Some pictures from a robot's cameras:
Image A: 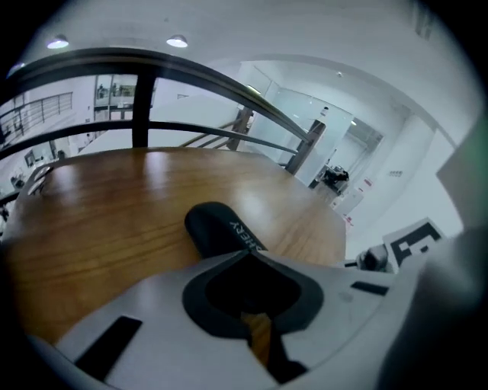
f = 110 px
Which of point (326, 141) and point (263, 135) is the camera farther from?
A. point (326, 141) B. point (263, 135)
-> B
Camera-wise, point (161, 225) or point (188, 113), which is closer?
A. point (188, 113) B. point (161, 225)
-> B
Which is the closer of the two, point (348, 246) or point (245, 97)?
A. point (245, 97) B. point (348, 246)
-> A
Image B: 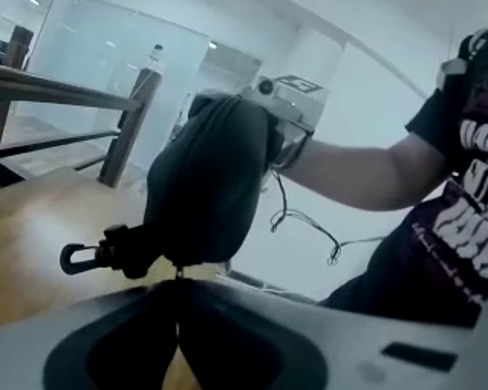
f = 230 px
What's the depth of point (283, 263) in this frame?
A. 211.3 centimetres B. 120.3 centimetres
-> A
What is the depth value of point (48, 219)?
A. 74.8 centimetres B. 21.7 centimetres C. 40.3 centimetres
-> C
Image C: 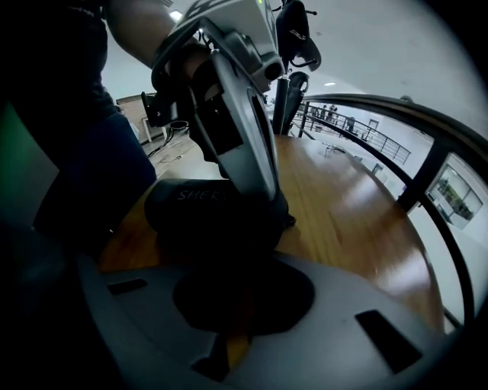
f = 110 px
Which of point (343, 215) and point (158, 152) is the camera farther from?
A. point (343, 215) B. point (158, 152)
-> B
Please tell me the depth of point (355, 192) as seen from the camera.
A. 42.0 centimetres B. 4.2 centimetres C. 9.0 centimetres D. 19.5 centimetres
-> D
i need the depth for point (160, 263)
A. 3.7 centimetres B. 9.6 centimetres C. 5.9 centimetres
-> B
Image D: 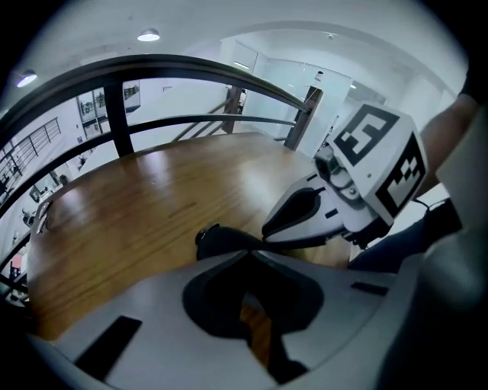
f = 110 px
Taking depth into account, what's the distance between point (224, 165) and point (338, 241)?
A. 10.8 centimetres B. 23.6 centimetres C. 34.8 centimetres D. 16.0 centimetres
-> C
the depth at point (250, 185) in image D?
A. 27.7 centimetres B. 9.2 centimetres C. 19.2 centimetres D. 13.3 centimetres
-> A
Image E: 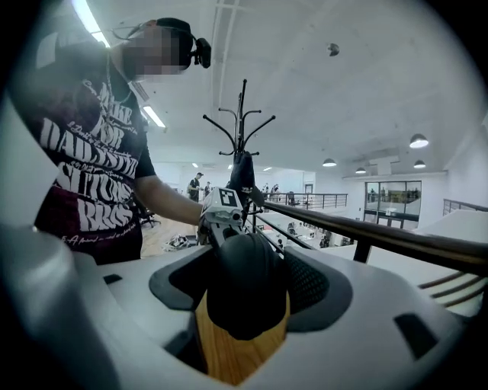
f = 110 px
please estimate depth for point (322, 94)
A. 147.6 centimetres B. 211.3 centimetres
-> B
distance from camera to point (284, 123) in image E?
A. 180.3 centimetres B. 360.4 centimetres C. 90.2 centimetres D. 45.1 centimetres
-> B
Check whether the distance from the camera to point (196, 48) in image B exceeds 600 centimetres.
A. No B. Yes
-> A
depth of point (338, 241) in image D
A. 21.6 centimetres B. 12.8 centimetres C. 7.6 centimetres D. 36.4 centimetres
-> A
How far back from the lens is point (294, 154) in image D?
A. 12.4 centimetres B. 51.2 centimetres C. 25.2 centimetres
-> B
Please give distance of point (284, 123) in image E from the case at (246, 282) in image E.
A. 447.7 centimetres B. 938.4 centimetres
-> A
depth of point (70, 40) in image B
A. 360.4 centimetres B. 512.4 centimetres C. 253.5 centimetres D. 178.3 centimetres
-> C
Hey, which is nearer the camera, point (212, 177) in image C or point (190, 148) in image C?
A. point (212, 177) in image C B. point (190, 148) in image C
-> A
